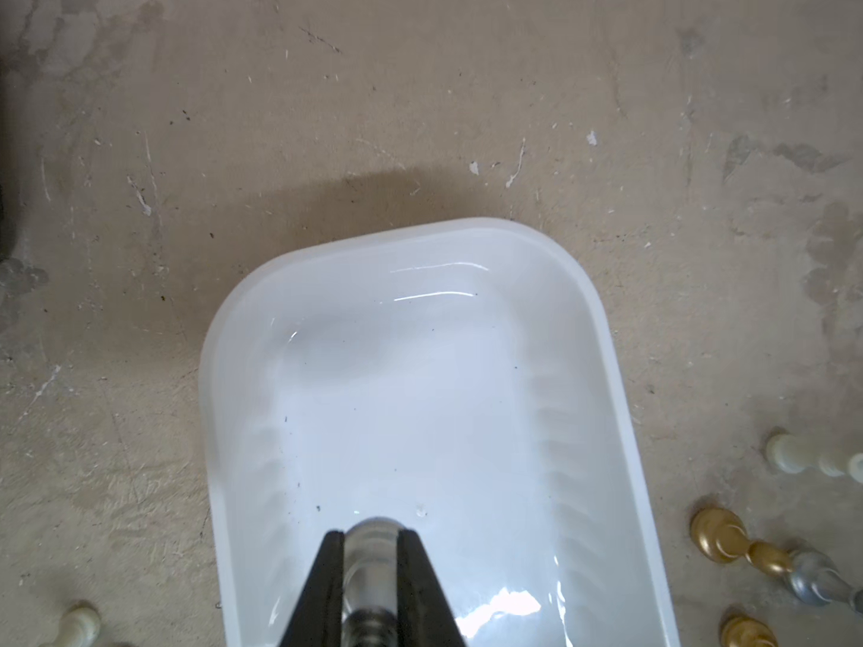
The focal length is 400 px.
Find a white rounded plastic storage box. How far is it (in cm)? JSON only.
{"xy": [411, 390], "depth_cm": 21.7}
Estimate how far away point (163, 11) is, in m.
0.25
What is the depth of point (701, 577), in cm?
21.1
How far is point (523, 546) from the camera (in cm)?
21.0
